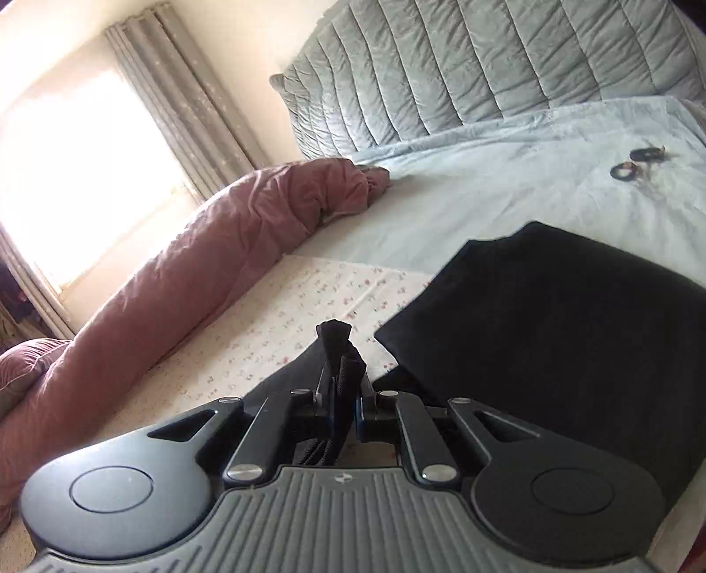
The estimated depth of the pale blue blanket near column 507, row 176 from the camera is 0.514 m.
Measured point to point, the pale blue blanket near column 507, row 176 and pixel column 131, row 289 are 0.830 m apart.
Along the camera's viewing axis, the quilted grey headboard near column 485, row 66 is 0.593 m out.
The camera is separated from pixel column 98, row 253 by 2.039 m.
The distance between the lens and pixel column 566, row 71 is 0.436 m.
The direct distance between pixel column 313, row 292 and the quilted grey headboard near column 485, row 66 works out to 0.684 m.
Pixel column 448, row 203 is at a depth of 0.545 m.
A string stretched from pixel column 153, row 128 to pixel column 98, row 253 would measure 1.051 m.
